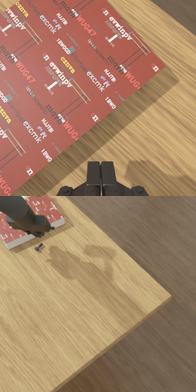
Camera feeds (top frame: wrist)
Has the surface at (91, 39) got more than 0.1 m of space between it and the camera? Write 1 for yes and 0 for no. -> 1
